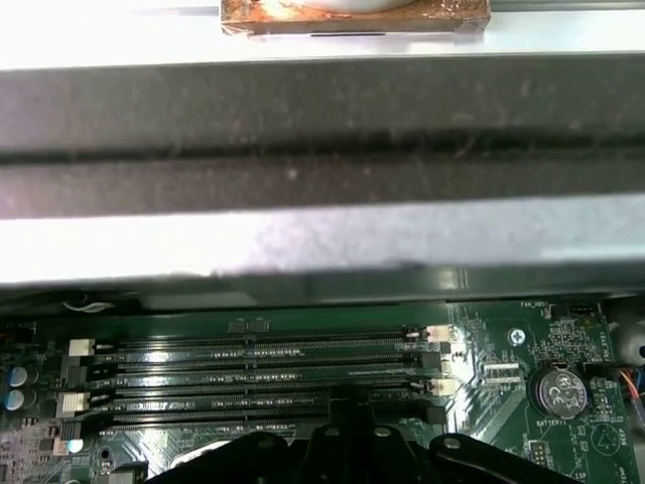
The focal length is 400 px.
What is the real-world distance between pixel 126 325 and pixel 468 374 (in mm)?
152

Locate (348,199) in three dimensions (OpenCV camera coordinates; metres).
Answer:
(0.002, -0.004, 0.032)

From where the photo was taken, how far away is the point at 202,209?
33 mm

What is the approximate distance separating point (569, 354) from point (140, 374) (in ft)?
0.618

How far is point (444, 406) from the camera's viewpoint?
0.170 metres

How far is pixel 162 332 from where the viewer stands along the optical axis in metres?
0.175

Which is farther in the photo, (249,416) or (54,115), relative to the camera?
(249,416)

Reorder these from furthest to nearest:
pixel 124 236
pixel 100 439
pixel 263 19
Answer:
pixel 263 19
pixel 100 439
pixel 124 236

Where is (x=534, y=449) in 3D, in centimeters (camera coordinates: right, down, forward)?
(9.0, 8.5, 16.7)

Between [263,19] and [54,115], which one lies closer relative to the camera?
[54,115]

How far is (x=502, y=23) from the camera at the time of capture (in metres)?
0.239

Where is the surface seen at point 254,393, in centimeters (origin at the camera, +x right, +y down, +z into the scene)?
(-2.8, 6.2, 16.9)

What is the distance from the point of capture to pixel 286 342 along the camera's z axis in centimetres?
17.5

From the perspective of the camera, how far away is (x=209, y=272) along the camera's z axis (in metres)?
0.032

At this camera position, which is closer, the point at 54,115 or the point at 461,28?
the point at 54,115

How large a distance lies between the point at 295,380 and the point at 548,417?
0.361 ft

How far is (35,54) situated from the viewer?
0.231 m

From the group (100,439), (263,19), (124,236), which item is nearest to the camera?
(124,236)

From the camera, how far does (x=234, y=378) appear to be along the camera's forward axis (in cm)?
17.1

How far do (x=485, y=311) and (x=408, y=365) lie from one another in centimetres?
4.4

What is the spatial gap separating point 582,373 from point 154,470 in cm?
18.7

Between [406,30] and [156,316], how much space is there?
210 millimetres

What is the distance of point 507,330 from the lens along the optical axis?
0.585ft
